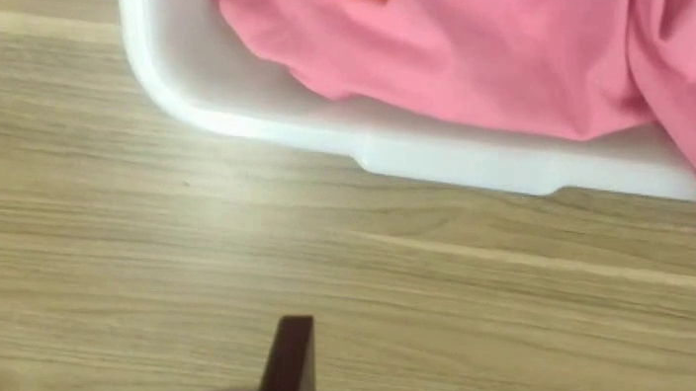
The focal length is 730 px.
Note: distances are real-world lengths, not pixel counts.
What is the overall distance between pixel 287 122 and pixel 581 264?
0.688 feet

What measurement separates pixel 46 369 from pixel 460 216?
12.75 inches

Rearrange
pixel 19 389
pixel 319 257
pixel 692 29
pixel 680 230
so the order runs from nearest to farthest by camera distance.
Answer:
pixel 692 29
pixel 680 230
pixel 319 257
pixel 19 389

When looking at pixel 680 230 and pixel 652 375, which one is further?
pixel 652 375

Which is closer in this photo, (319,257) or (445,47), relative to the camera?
(445,47)

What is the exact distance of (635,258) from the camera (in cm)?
40.1

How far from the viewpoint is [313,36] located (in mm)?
281

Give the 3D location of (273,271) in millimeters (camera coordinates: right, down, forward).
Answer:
(-46, 47, 448)

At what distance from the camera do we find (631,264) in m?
0.404

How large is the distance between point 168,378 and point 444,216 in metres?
0.236

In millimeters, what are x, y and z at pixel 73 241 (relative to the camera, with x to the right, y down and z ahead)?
(-172, 29, 463)

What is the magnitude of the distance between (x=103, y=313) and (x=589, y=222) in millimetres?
318

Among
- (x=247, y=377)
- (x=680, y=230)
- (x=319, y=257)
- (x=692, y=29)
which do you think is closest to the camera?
(x=692, y=29)

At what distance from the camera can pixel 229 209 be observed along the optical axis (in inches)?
17.00

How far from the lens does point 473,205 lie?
403mm

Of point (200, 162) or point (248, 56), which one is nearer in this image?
point (248, 56)

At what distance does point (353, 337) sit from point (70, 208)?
0.629 ft

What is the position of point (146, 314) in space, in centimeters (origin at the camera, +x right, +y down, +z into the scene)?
(-13.3, 7.9, 48.2)

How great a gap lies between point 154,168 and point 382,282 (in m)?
0.150

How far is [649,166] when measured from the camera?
0.270 meters

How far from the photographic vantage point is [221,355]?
48.8 centimetres

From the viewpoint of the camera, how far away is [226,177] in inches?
16.61

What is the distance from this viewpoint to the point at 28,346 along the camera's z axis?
1.688ft
